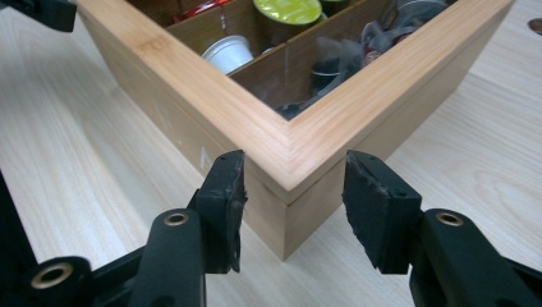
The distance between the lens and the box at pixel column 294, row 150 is 4 inches.
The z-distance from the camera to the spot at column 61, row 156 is 9 inches.
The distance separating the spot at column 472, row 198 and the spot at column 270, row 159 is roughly 6 inches.
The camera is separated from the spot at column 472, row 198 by 7 inches.
